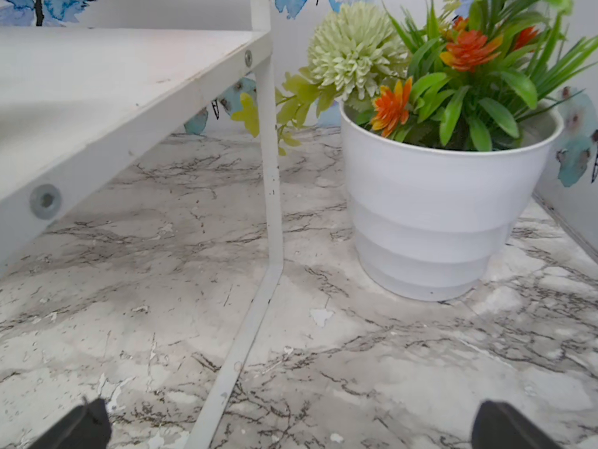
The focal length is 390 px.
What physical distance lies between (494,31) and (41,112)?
21.6cm

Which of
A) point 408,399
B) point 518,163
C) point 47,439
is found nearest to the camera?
point 47,439

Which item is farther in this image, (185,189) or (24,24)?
(24,24)

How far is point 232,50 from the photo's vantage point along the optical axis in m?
0.175

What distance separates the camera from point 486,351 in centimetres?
25.0

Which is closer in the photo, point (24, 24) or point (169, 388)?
point (169, 388)

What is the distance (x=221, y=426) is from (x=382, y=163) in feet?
0.523

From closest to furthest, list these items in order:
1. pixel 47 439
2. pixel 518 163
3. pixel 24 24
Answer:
pixel 47 439 < pixel 518 163 < pixel 24 24

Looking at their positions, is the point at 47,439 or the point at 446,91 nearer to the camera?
the point at 47,439

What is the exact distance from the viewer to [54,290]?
290 millimetres

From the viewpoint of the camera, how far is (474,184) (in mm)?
209

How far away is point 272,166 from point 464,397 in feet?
0.562

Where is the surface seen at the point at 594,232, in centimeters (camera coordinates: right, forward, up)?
(28.7, 39.8, -0.6)

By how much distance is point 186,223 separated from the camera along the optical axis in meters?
0.356

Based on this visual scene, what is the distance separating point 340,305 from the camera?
0.279 metres

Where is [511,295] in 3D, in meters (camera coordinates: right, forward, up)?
(0.148, 0.286, -0.046)

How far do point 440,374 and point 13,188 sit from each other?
0.230m

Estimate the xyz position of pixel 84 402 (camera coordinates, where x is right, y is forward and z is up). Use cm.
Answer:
(-12.2, 22.2, -9.4)

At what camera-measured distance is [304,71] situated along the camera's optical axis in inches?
11.31

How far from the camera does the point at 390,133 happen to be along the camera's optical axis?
0.226 m

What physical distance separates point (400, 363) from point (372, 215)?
8.4 cm

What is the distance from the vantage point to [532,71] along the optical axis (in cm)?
21.1

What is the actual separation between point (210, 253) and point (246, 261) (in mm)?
33
